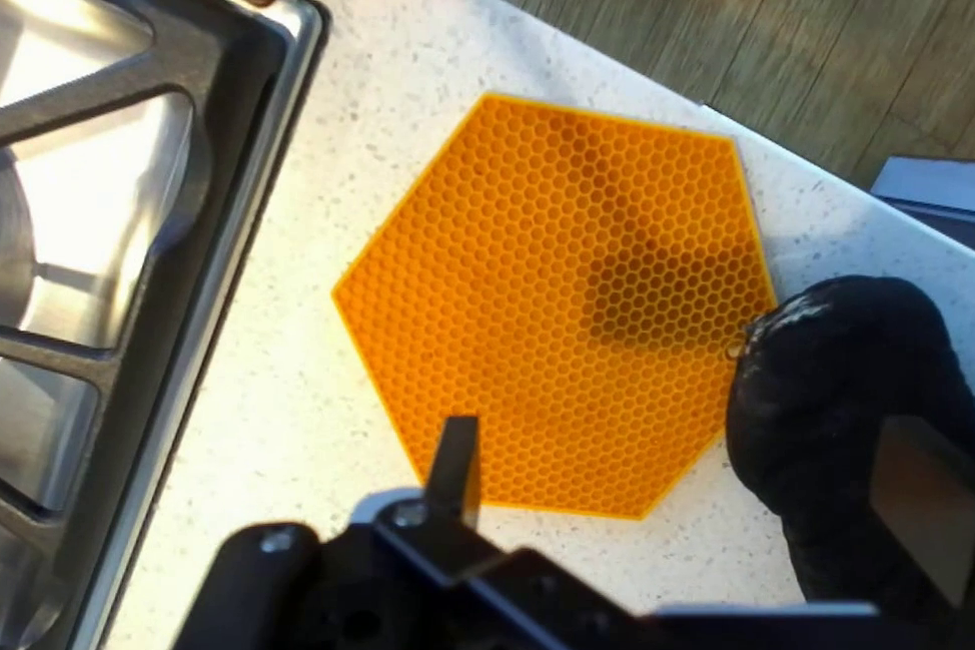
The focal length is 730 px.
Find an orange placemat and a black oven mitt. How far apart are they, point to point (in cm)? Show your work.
Orange placemat: pixel (554, 288), depth ≈ 29.3 cm
Black oven mitt: pixel (847, 364), depth ≈ 27.9 cm
Difference across the image ≈ 11.5 cm
Depth difference = 29.3 - 27.9 = 1.4 cm
Total distance = √(difference across the image² + depth difference²) = √(11.5² + 1.4²) = 11.6 cm
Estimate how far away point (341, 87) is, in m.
0.268
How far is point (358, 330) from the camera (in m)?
0.290
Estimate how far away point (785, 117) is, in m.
1.187
